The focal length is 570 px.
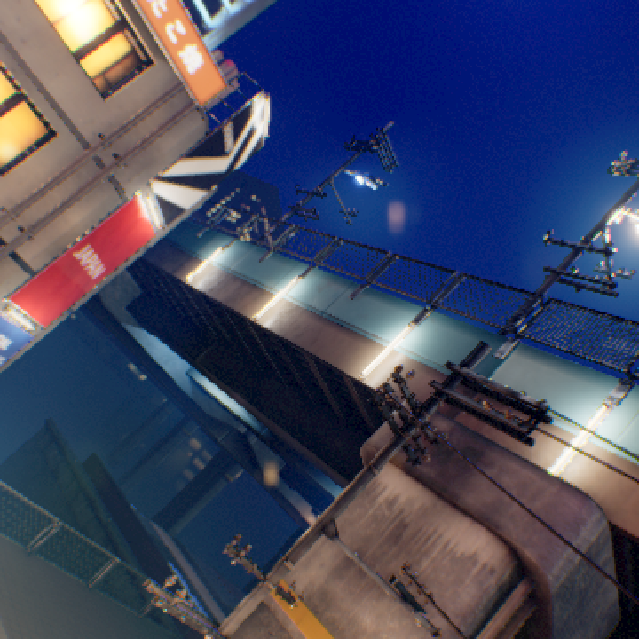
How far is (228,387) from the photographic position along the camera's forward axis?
22.0m

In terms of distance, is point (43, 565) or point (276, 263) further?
point (276, 263)

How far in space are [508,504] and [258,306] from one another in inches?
426

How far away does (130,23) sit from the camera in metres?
14.1

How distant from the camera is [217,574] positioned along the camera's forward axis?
122 ft

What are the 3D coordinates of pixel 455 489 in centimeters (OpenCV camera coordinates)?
(229, 288, 932)

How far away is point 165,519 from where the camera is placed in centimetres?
5516

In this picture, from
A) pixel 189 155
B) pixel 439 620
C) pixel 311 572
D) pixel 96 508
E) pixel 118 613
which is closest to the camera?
pixel 439 620

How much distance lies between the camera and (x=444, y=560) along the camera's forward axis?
860 cm

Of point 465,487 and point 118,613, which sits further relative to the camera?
point 118,613

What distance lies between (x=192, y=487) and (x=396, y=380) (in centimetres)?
5285

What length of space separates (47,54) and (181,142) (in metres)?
3.56

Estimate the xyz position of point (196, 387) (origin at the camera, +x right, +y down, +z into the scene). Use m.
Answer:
(-7.39, 4.25, 33.97)

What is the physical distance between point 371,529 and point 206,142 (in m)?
11.6

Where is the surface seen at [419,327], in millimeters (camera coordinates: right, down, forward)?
(2443, 253, 13775)

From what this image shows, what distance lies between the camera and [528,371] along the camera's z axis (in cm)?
1140

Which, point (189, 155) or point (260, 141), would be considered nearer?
point (189, 155)

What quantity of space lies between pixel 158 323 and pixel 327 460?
1388 cm

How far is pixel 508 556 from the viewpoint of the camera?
8.33 m

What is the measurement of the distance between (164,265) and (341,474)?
39.0ft

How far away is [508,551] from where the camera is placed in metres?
8.36

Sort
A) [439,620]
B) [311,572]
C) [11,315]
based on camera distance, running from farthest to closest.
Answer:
[11,315] > [311,572] > [439,620]

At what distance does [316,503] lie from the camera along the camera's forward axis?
36.3 metres
